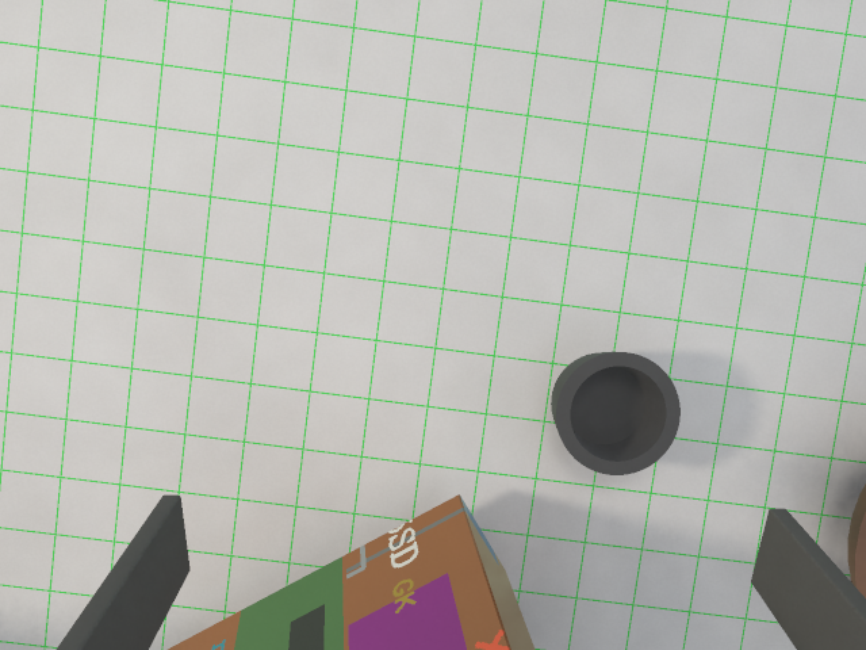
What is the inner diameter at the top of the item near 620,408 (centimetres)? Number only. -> 2.9
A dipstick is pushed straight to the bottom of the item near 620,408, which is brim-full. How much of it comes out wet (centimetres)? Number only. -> 1.3
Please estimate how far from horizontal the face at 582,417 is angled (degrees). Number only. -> 0
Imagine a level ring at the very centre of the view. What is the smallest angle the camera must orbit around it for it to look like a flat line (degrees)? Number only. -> 86
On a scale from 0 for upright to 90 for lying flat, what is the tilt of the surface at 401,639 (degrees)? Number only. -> 17
